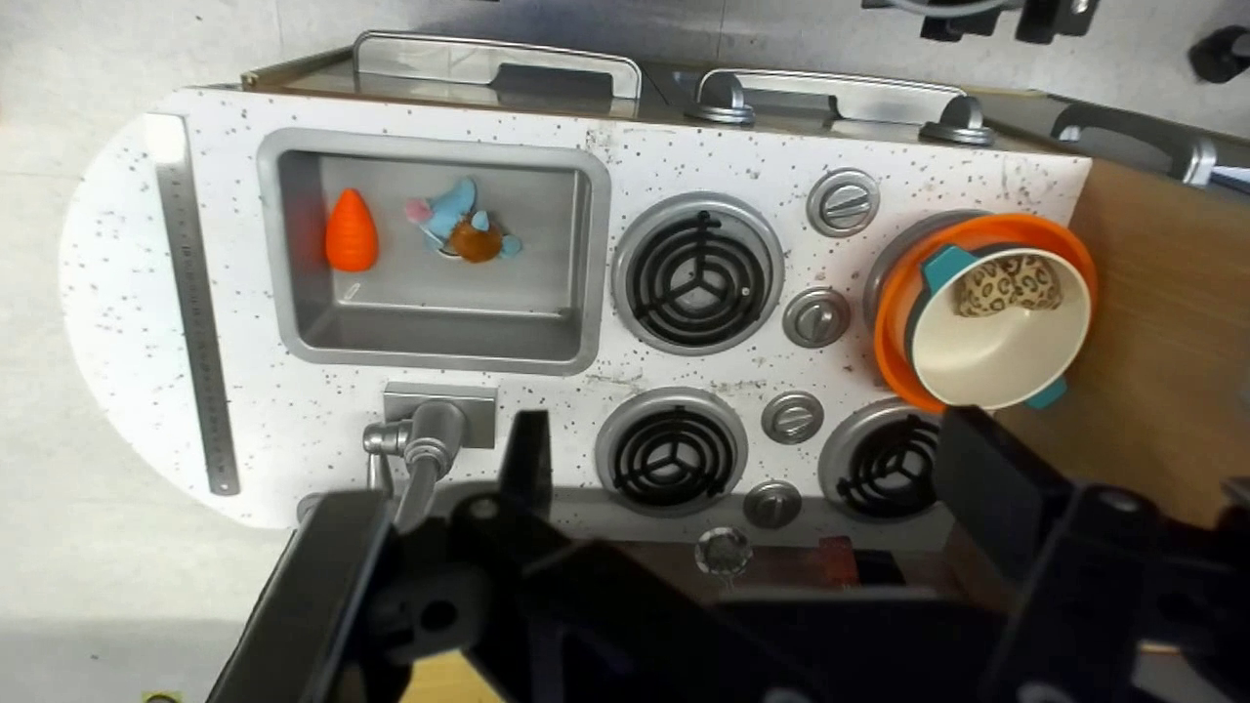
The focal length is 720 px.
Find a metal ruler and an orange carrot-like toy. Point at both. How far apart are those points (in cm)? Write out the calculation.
Metal ruler: pixel (196, 323), depth: about 60.1 cm
Orange carrot-like toy: pixel (353, 234), depth: about 62.6 cm
Difference in the image plane: about 14.5 cm
Depth difference = 62.6 - 60.1 = 2.5 cm
Total distance = sqrt(difference in the image plane^2 + depth difference^2) = sqrt(14.5^2 + 2.5^2) = 14.7 cm
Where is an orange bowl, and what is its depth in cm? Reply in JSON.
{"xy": [894, 341], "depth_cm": 52.9}
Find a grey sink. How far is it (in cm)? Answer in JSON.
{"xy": [438, 357], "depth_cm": 61.0}
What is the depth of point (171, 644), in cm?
152.4
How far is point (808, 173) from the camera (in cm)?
54.7
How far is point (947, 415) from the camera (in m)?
0.15
